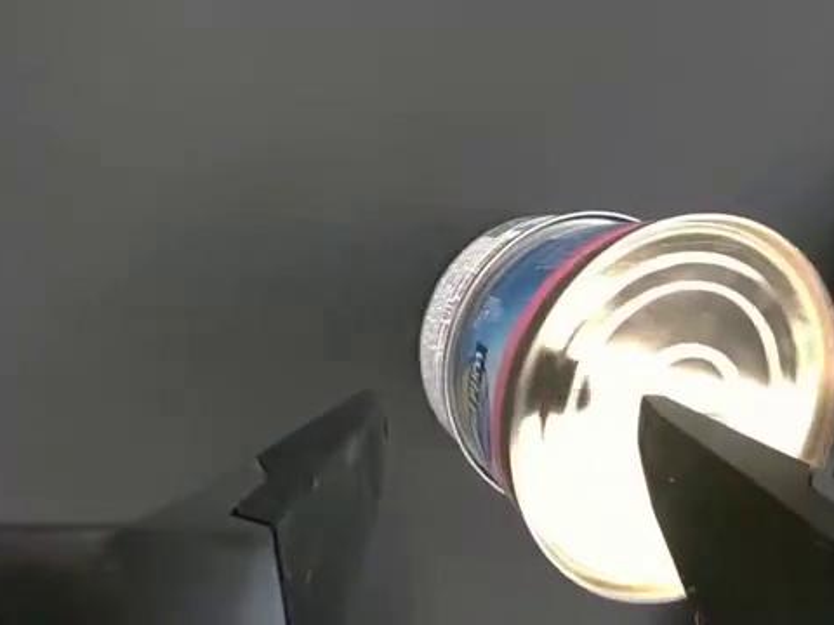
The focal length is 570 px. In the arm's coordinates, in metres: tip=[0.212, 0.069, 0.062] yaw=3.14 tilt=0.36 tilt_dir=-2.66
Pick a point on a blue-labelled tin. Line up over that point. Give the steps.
Blue-labelled tin: at (480, 372)
Where the gripper would land: (517, 404)
Offset right in the image ≈ -0.001 m
Offset up in the image ≈ 0.002 m
Image right, in the arm's axes = (cos(yaw), sin(yaw)) = (cos(3.14), sin(3.14)) = (-1.000, 0.002)
Image up, in the arm's axes = (-sin(yaw), cos(yaw)) = (-0.002, -1.000)
Move = offset right × image right + offset up × image up = -0.001 × (-1.000, 0.002) + 0.002 × (-0.002, -1.000) = (0.001, -0.002) m
New position = tip + move = (0.212, 0.069) + (0.001, -0.002) = (0.213, 0.067) m
Distance to move = √(0.001² + (-0.002)²) = 0.002 m
Already lined up (within 0.02 m)? 0.002 < 0.02, so yes
